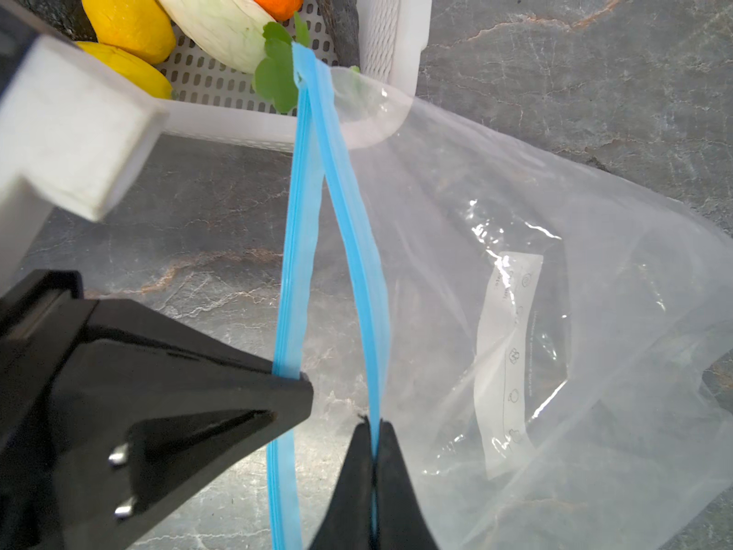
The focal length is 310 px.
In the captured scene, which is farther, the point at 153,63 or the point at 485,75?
the point at 485,75

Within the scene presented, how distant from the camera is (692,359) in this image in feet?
0.890

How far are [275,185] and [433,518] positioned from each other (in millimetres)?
284

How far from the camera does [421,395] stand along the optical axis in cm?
25.4

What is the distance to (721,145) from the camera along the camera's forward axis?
0.291m

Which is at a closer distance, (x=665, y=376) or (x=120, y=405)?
(x=120, y=405)

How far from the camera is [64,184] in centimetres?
6.6

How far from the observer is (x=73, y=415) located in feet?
0.261

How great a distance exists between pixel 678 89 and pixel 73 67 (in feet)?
1.487

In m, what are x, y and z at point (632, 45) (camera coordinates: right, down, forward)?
(0.264, -0.213, 0.293)

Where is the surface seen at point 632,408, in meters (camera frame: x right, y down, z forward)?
(0.228, 0.107, 0.264)

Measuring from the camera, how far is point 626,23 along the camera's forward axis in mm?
295

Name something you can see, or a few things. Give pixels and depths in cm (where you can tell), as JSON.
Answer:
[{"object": "empty-looking zip-top bag", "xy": [594, 285]}, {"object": "zipper", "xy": [358, 248], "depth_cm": 8.7}, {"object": "pale label strip", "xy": [512, 356], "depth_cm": 25.8}]

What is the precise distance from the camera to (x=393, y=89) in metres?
0.170

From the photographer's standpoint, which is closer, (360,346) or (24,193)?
(24,193)

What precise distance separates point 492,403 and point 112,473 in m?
0.244

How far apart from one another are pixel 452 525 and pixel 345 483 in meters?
0.240

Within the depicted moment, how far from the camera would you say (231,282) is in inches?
10.07
